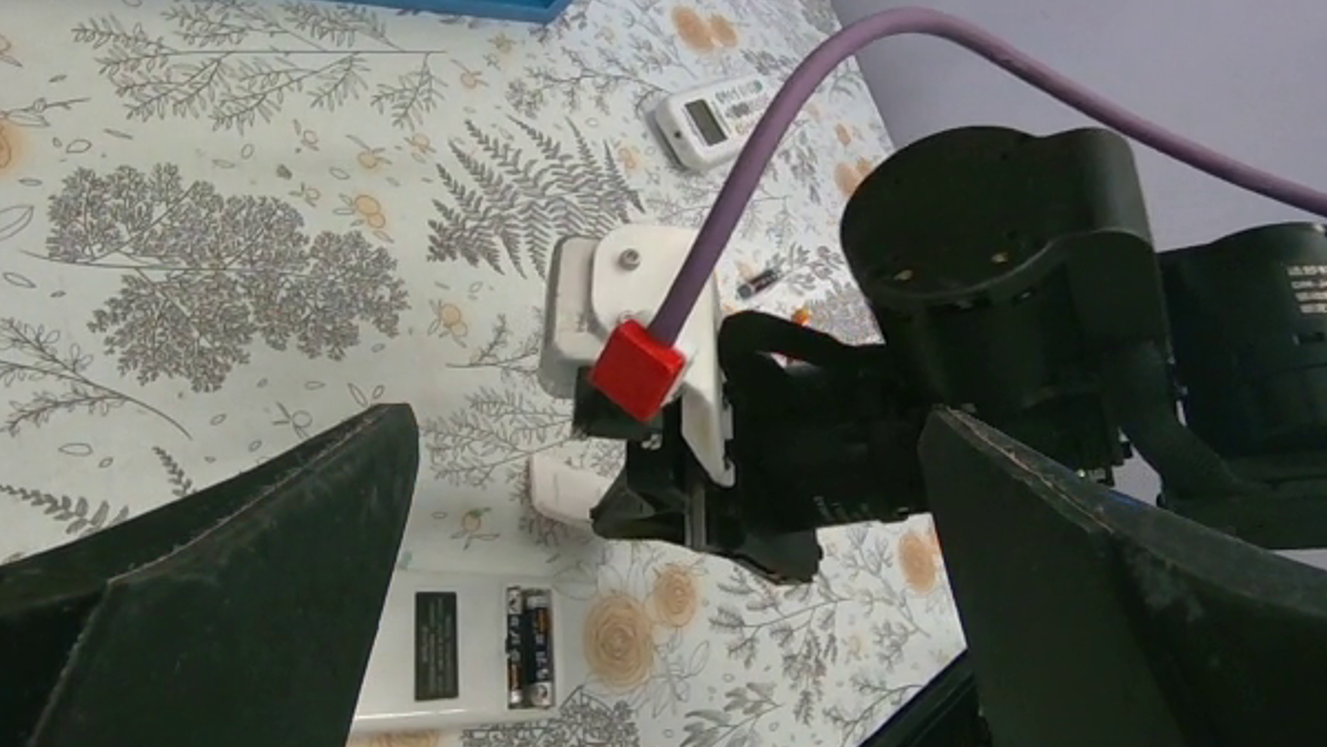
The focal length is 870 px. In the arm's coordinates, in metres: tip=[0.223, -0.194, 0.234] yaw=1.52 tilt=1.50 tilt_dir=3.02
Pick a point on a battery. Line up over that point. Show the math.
Battery: pixel (535, 601)
Where the gripper would land: (218, 646)
Gap right in the image ≈ 0.109 m
Gap up in the image ≈ 0.034 m
Image right, in the arm's axes = (cos(yaw), sin(yaw)) = (cos(1.52), sin(1.52)) = (0.051, 0.999)
Image up, in the arm's axes = (-sin(yaw), cos(yaw)) = (-0.999, 0.051)
Move = gap right × image right + gap up × image up = 0.109 × (0.051, 0.999) + 0.034 × (-0.999, 0.051) = (-0.028, 0.111) m
Goal = tip + move = (0.223, -0.194) + (-0.028, 0.111) = (0.195, -0.083) m
Length of the move = √((-0.028)² + 0.111²) = 0.114 m
Lined up before moving (within 0.02 m)? 0.114 ≥ 0.02, so no
